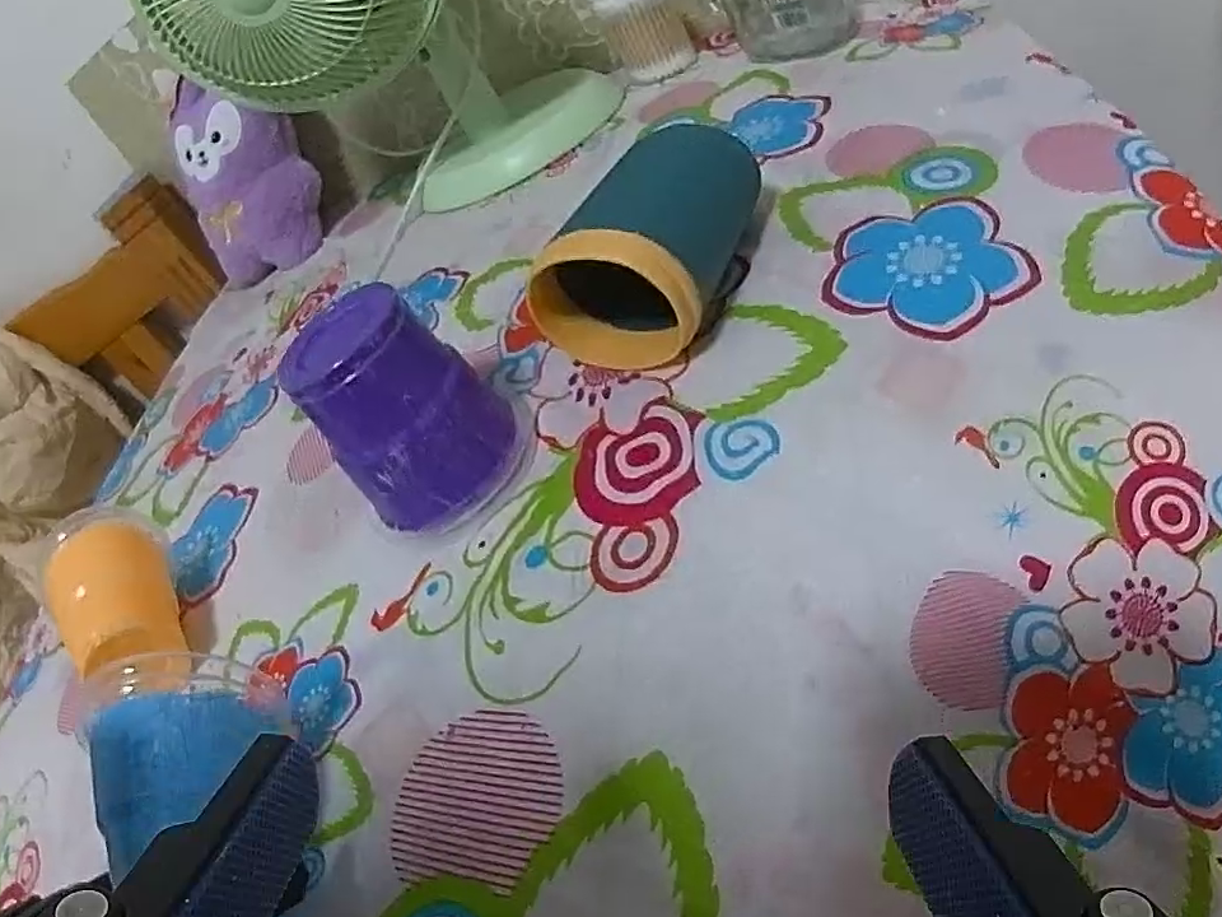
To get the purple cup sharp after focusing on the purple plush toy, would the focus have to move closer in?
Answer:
yes
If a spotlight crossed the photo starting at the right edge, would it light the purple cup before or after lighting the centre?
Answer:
after
